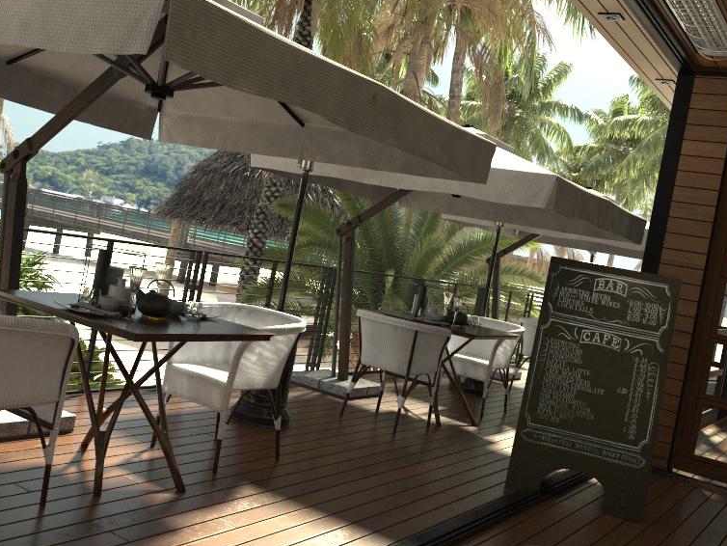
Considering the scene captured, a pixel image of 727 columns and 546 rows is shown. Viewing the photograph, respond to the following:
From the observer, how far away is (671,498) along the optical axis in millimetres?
5691

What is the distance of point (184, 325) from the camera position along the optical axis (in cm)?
380

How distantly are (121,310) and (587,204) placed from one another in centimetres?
336

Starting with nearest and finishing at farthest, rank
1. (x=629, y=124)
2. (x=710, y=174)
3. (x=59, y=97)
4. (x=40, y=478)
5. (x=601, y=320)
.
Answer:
(x=40, y=478), (x=59, y=97), (x=601, y=320), (x=710, y=174), (x=629, y=124)

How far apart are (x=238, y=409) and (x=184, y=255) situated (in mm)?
33380

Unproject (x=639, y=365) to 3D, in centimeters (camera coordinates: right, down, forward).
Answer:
(162, 54, 514)

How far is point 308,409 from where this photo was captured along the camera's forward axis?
6199 mm

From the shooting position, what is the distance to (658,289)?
5.23m

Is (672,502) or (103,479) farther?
(672,502)

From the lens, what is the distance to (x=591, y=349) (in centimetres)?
522

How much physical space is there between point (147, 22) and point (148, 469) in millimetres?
2468

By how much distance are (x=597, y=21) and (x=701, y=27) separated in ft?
2.13

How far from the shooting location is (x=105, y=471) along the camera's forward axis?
3.95 metres

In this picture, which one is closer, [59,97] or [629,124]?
[59,97]

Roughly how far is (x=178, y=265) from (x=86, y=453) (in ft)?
167

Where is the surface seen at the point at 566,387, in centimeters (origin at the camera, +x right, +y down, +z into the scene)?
(120, 68, 519)

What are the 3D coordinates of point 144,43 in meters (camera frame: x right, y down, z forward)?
(-0.60, -0.63, 2.31)

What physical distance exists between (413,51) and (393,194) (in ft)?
35.6

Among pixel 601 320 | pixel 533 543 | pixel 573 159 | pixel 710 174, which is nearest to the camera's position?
pixel 533 543

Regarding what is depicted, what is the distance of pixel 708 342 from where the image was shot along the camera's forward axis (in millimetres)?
6448

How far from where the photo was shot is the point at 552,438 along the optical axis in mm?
5125

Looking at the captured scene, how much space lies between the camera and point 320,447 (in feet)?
17.0

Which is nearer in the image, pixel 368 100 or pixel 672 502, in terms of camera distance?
pixel 368 100
